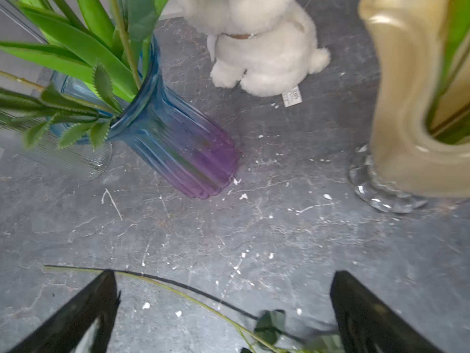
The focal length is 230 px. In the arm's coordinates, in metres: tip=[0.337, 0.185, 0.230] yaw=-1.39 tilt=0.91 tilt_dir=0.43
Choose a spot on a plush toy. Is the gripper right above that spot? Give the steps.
Plush toy: at (239, 4)
Where the gripper would land: (280, 264)
Error right in the image ≈ -0.004 m
Error up in the image ≈ 0.209 m
Image right, in the arm's axes = (cos(yaw), sin(yaw)) = (cos(-1.39), sin(-1.39)) = (0.180, -0.984)
Image up, in the arm's axes = (-sin(yaw), cos(yaw)) = (0.984, 0.180)
Move = error right × image right + error up × image up = -0.004 × (0.180, -0.984) + 0.209 × (0.984, 0.180) = (0.205, 0.042) m
New position = tip + move = (0.337, 0.185) + (0.205, 0.042) = (0.542, 0.227) m
Distance to move = √(0.205² + 0.042²) = 0.209 m
Lined up (within 0.02 m)? 0.209 ≥ 0.02, so no
